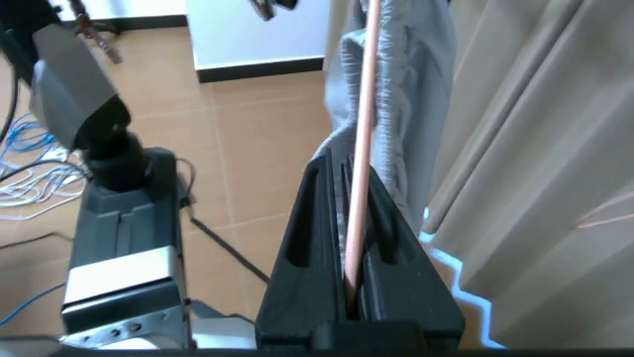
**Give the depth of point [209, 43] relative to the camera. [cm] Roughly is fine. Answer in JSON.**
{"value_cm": 211}

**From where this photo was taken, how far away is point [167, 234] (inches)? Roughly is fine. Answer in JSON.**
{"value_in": 20}

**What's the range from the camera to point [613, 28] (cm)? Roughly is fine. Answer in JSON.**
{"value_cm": 52}

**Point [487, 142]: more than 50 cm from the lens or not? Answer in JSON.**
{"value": true}

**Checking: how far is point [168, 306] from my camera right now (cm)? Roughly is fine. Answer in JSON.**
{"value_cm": 45}

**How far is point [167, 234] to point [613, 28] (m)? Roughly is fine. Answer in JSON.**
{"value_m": 0.79}

